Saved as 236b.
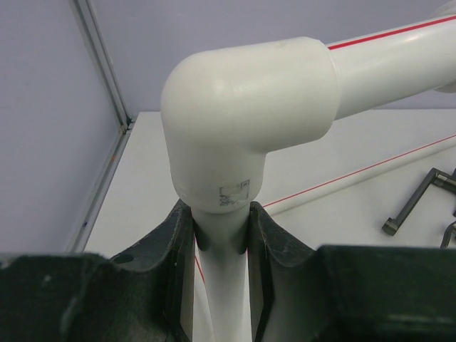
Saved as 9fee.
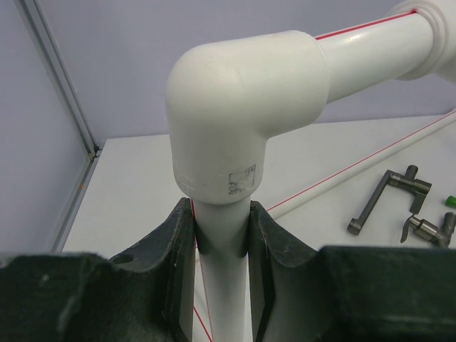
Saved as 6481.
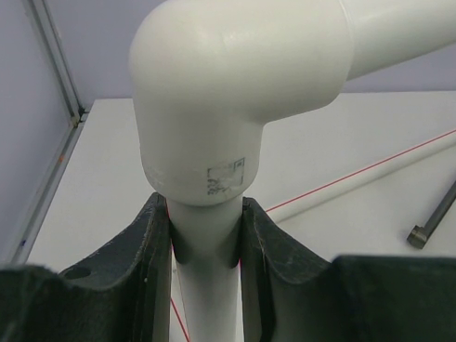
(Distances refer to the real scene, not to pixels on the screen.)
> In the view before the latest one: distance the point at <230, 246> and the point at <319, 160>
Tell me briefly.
About 57 centimeters.
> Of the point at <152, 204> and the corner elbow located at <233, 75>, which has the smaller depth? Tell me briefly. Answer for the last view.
Should be the corner elbow located at <233, 75>.
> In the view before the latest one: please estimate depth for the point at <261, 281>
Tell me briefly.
Somewhere near 8 centimeters.
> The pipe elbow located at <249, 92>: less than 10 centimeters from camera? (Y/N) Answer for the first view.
Y
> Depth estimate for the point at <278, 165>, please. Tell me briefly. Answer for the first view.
Roughly 58 centimeters from the viewpoint.
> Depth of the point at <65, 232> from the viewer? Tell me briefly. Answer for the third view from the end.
Approximately 52 centimeters.
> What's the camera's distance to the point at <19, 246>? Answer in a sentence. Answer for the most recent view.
The camera is 51 centimeters from the point at <19, 246>.
